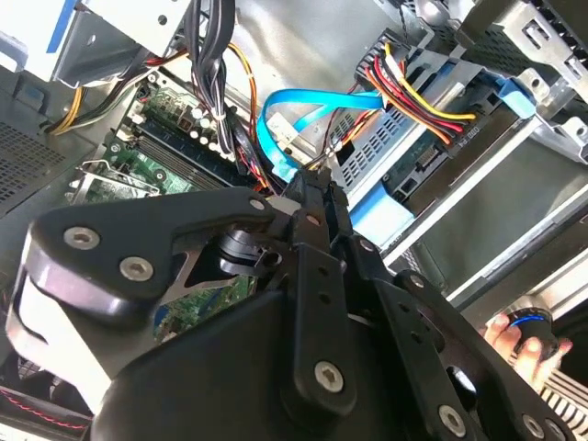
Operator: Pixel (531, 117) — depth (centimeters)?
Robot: approx. 17.2 centimeters
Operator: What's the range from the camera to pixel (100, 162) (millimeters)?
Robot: approx. 303 millimeters
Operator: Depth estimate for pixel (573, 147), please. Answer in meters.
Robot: approx. 0.180 meters
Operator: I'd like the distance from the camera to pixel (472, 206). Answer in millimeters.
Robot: approx. 266 millimeters
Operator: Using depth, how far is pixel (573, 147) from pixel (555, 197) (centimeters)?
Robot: approx. 3.7 centimeters
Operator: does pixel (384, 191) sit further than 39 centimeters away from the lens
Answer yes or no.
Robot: no
